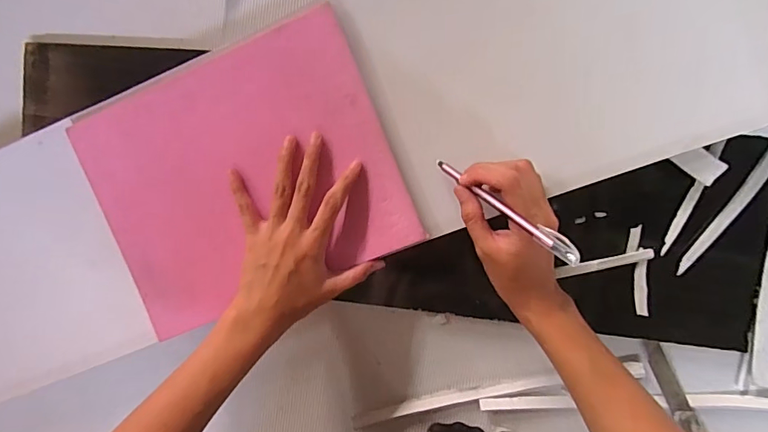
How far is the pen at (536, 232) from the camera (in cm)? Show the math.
Edges: (441, 160), (579, 263)
Real span parallel to the image plane: about 12.6 cm
Span in the image = sqrt((579 - 441)^2 + (263 - 160)^2) = 172 px
Focal length: about 440 px
Depth = focal length * real span / span in the image = 440 * 12.6 / 172 = 32.2 cm
